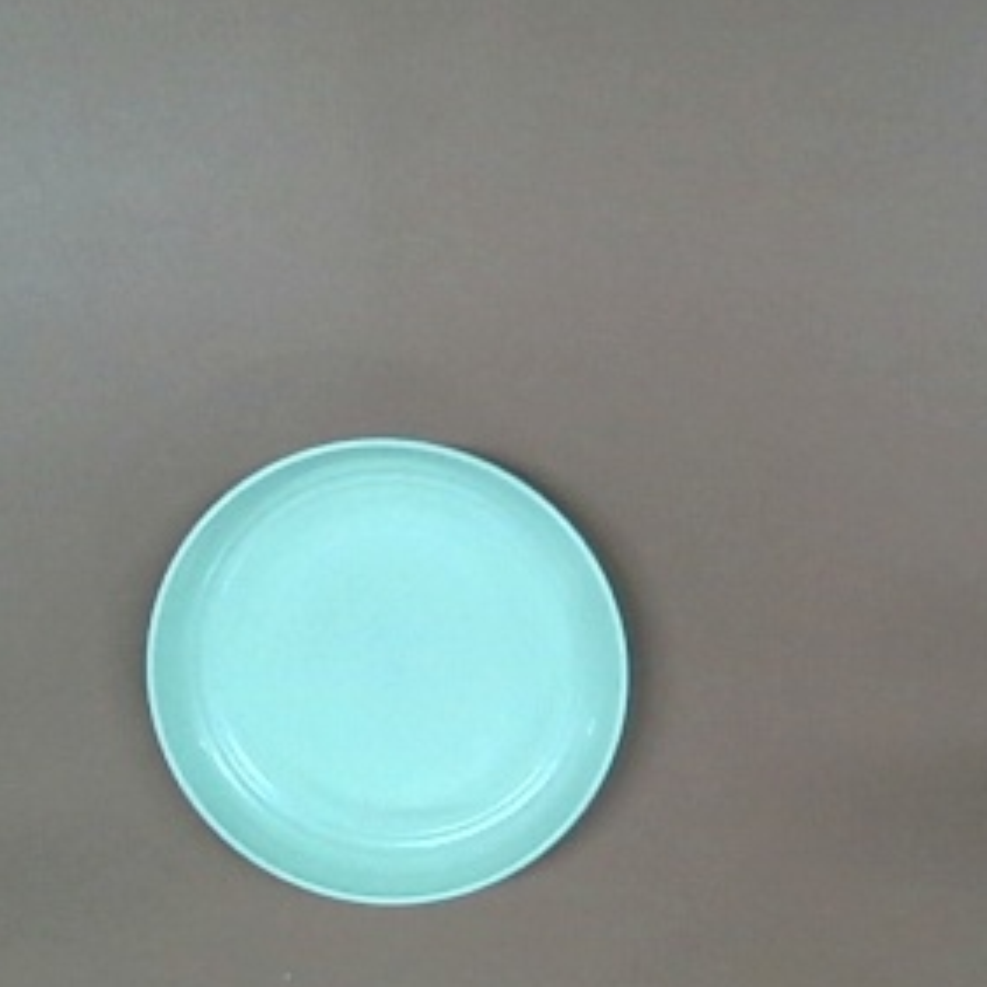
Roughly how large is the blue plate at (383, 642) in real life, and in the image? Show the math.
Physical span ≈ 20.0 cm
Edge pixels: (148, 672), (628, 672)
Span in pixels = 628 - 148 = 480 px
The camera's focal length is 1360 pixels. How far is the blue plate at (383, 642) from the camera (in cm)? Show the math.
Depth = focal length × physical span / span in pixels = 1360 × 20.0 / 480 = 56.7 cm
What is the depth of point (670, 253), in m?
0.56
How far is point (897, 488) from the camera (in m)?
0.57
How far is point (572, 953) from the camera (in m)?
0.61
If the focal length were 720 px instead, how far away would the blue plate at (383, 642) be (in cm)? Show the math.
Depth = focal length × physical span / span in pixels = 720 × 20.0 / 480 = 30.0 cm
